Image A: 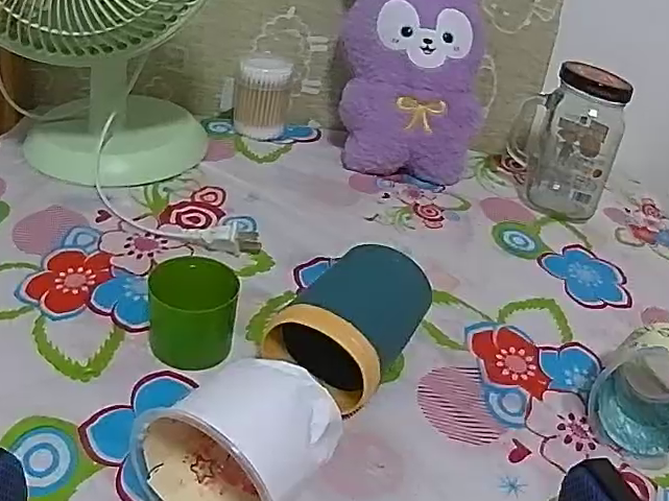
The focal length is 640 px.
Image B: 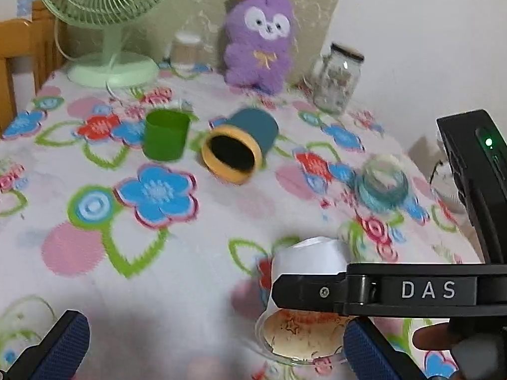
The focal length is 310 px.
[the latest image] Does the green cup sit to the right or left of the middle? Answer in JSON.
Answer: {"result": "left"}
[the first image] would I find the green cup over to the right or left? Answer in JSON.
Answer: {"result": "left"}
